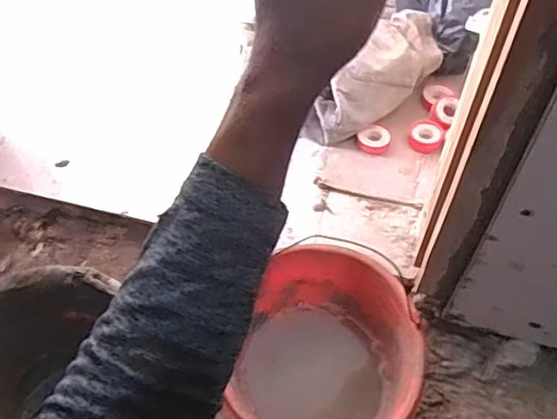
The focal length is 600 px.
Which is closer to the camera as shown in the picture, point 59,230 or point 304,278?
point 304,278

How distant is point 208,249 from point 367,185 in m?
0.68

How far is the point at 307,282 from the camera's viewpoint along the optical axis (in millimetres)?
783

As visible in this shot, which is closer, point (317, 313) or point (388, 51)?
point (317, 313)

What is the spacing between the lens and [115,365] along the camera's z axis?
31.2cm

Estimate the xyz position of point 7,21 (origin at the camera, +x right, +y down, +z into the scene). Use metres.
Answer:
(-0.439, -0.304, 0.970)

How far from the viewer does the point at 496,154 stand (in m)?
0.58

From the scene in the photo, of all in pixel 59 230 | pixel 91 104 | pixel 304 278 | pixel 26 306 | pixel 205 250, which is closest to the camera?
pixel 205 250

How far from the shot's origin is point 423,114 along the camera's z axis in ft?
3.36

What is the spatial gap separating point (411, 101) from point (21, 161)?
2.207 feet

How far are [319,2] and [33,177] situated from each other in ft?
2.77

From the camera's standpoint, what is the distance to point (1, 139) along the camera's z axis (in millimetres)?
1000

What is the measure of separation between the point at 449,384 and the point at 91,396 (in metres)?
0.62

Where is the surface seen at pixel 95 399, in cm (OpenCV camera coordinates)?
(-9.5, 9.9, 31.1)

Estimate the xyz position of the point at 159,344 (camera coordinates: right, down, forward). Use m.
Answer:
(-0.062, 0.070, 0.310)

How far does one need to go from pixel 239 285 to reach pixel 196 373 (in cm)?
5.1

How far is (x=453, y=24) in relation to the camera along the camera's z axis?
41.16 inches

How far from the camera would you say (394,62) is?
1.00 m

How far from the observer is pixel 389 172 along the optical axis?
0.96 m

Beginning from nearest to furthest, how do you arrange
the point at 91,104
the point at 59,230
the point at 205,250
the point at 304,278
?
1. the point at 205,250
2. the point at 304,278
3. the point at 59,230
4. the point at 91,104

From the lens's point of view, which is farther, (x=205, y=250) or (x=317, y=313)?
(x=317, y=313)

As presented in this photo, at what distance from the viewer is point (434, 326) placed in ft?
2.86
